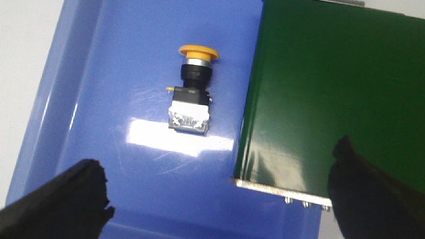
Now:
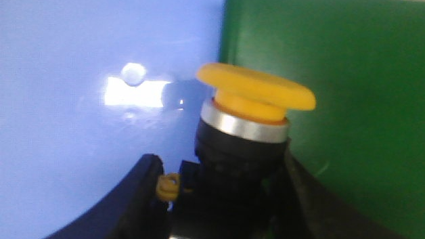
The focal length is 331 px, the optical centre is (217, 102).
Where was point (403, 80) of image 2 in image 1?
[368, 55]
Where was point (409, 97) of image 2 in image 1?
[372, 66]
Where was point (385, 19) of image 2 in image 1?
[358, 20]
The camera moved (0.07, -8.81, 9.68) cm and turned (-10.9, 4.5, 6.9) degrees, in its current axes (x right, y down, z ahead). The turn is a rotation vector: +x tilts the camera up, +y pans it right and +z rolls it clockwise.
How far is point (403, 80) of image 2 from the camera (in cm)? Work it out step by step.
In image 1: (368, 55)
Lens distortion: small
With the camera's turn undone = (368, 55) rotated by (10.9, -4.5, -6.9) degrees = (334, -26)
Parallax in y = -26 - 80 = -106 px
Pixels from centre = -26 - 102 = -128 px
Depth = (focal length * move down - pixels from centre * move ahead) / parallax = (331 * (-8.81) - (-128) * 9.68) / (-106) = (-2916.11 - (-1239.04)) / (-106) = -1677.07 / (-106) = 15.8 cm
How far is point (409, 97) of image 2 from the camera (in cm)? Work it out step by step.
In image 1: (372, 66)
Lens distortion: small
With the camera's turn undone = (372, 66) rotated by (10.9, -4.5, -6.9) degrees = (338, -15)
Parallax in y = -15 - 97 = -112 px
Pixels from centre = -15 - 102 = -117 px
Depth = (focal length * move down - pixels from centre * move ahead) / parallax = (331 * (-8.81) - (-117) * 9.68) / (-112) = (-2916.11 - (-1132.56)) / (-112) = -1783.55 / (-112) = 15.9 cm
